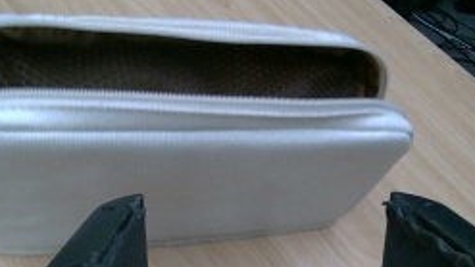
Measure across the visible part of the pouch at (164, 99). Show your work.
Real span ≈ 11.2 cm
Opposite edges: (164, 20), (164, 242)
Apparent span = 242 − 20 = 222 px
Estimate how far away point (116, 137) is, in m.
0.148
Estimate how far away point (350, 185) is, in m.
0.216
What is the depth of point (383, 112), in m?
0.182
